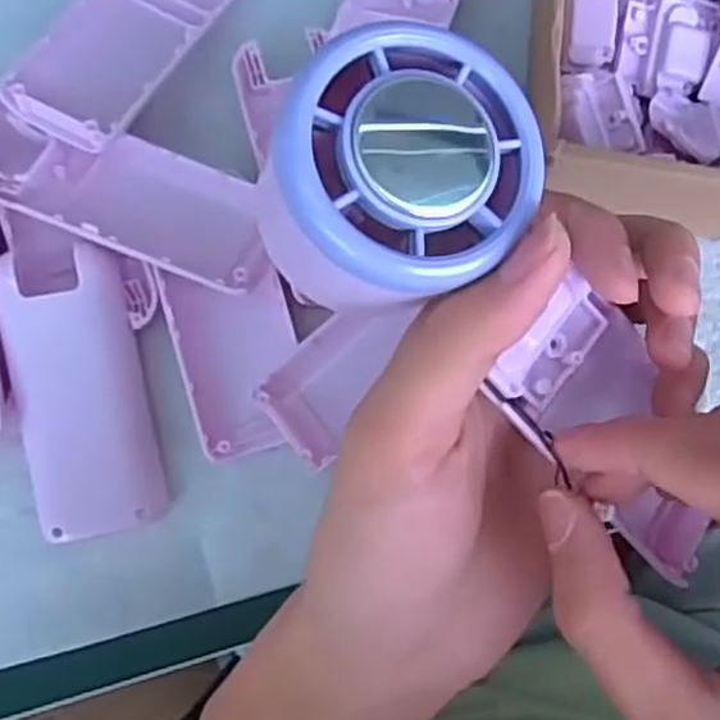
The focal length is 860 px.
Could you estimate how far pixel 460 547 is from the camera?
0.690 ft

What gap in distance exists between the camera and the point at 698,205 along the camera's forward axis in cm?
27.9

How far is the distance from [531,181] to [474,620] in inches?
4.52

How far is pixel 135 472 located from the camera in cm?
34.0

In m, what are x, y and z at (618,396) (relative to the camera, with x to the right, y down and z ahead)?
(0.071, 0.010, 0.229)

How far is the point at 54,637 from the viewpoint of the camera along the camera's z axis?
355mm

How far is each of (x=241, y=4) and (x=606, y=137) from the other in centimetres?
15.6

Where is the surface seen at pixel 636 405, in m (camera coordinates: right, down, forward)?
(0.076, 0.013, 0.229)

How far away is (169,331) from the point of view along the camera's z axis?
0.344 m

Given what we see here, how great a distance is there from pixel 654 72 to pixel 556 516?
0.203m

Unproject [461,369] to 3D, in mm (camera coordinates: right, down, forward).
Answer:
(22, 2, 183)

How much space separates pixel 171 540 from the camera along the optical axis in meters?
0.351

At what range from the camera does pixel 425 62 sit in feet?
0.596

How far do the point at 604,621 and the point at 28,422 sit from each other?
9.01 inches

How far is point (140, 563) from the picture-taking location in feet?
1.158

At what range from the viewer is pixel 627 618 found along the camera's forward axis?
0.616ft

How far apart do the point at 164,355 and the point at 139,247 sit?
0.139 ft

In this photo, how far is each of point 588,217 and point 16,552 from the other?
10.08 inches
